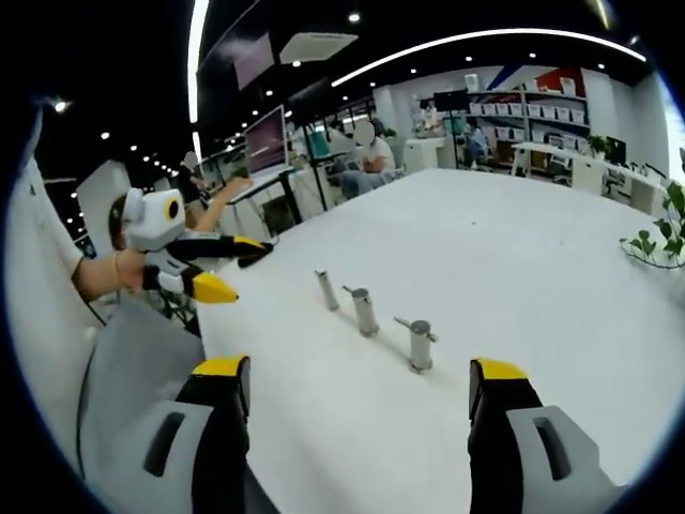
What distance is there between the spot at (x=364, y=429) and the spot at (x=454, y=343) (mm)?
around 140 millimeters
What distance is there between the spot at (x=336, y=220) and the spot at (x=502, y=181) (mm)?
around 685 millimeters
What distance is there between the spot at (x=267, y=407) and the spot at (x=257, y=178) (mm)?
around 862 millimeters
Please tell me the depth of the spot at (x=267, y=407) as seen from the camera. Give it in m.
around 0.207 meters
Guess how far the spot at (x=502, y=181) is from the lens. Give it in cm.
around 73.1 centimeters
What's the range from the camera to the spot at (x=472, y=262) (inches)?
around 13.9 inches
